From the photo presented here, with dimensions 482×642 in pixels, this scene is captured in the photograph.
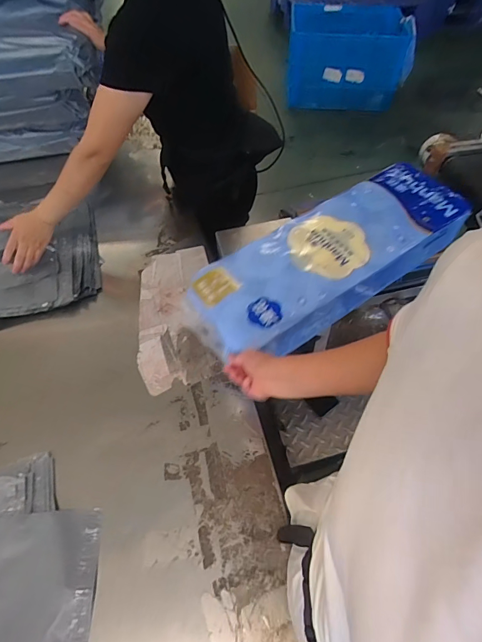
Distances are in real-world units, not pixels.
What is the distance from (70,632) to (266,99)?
1214 mm

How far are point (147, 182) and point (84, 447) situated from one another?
3.898 ft

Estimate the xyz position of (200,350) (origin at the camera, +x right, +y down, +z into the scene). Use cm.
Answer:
(-8.8, 6.3, 88.2)

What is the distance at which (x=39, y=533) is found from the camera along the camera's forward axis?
685 mm

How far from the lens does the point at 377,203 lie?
85.1 centimetres

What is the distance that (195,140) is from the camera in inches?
40.28

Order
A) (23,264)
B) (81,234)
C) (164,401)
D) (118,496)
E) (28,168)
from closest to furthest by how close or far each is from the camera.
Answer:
(118,496) → (164,401) → (23,264) → (81,234) → (28,168)

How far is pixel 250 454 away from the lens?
755 mm

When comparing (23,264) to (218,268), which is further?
(23,264)

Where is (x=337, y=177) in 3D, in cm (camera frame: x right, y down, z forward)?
(67.2, -99.6, 262.4)

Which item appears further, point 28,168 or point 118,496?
point 28,168

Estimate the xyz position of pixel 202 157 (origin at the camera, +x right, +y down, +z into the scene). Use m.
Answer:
(-0.106, -0.453, 1.064)

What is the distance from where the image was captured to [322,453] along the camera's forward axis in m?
1.04

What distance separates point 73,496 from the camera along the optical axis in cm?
72.1

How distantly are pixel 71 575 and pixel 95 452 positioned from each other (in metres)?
0.19

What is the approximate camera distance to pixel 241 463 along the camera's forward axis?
2.455 ft

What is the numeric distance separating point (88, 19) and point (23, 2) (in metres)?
0.17

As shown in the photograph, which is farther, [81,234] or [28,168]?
[28,168]

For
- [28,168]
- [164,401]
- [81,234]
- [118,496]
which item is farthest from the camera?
[28,168]

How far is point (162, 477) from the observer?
0.74 metres

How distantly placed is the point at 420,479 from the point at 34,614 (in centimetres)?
66.4

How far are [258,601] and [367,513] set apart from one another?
0.47 meters

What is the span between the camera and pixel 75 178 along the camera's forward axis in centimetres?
88.6
